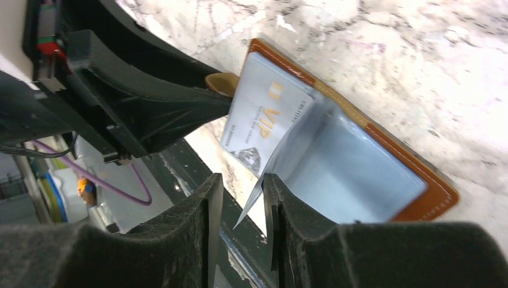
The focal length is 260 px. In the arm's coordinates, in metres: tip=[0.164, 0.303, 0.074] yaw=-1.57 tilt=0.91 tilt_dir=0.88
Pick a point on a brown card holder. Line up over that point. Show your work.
Brown card holder: at (438, 199)
Spot straight below the gripper: (281, 160)
Gap right in the picture ≈ 0.085 m
Gap up in the picture ≈ -0.005 m
Picture right, in the arm's axes = (cos(yaw), sin(yaw)) = (cos(-1.57), sin(-1.57)) = (0.001, -1.000)
Picture up, in the arm's axes = (-sin(yaw), cos(yaw)) = (1.000, 0.001)
Move = gap right × picture right + gap up × picture up = 0.085 × (0.001, -1.000) + (-0.005) × (1.000, 0.001) = (-0.005, -0.085) m
New position = tip + move = (0.164, 0.303) + (-0.005, -0.085) = (0.159, 0.218) m
Length of the move = √((-0.005)² + (-0.085)²) = 0.085 m
Lined up to begin with (within 0.02 m)? 0.085 ≥ 0.02, so no
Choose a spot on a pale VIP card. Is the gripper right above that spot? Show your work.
Pale VIP card: at (272, 99)
Spot straight below the gripper: (281, 160)
Gap right in the picture ≈ -0.021 m
Gap up in the picture ≈ 0.036 m
Picture right, in the arm's axes = (cos(yaw), sin(yaw)) = (cos(-1.57), sin(-1.57)) = (0.001, -1.000)
Picture up, in the arm's axes = (-sin(yaw), cos(yaw)) = (1.000, 0.001)
Move = gap right × picture right + gap up × picture up = -0.021 × (0.001, -1.000) + 0.036 × (1.000, 0.001) = (0.036, 0.021) m
New position = tip + move = (0.164, 0.303) + (0.036, 0.021) = (0.200, 0.324) m
Length of the move = √(0.036² + 0.021²) = 0.042 m
Lined up (within 0.02 m)? 0.042 ≥ 0.02, so no
